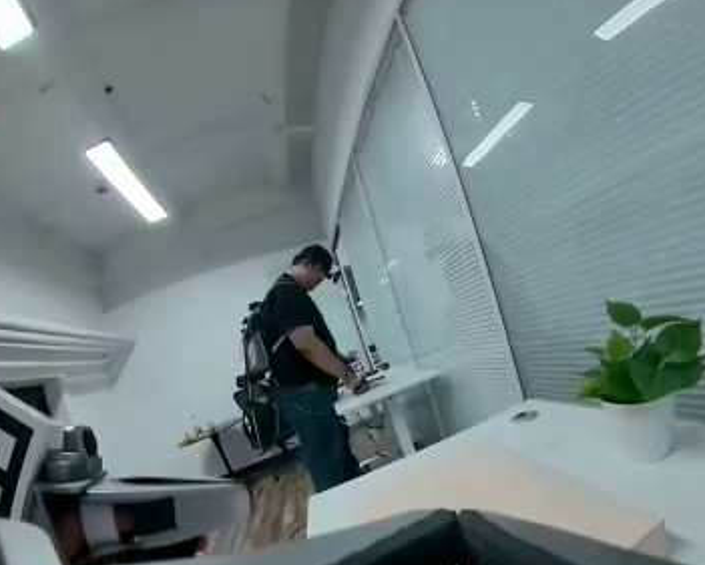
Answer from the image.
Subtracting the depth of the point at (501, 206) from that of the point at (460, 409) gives 0.59 meters.
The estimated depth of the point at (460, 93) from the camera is 0.95 meters.
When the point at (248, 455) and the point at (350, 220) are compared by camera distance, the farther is the point at (248, 455).
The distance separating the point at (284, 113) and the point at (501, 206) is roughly 2.92 meters.
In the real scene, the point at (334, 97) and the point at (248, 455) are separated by 3.86 meters, point to point.
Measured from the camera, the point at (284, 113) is 3.11 meters away.
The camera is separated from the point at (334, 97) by 2.51 meters.
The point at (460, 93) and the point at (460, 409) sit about 1.44 meters from each other.
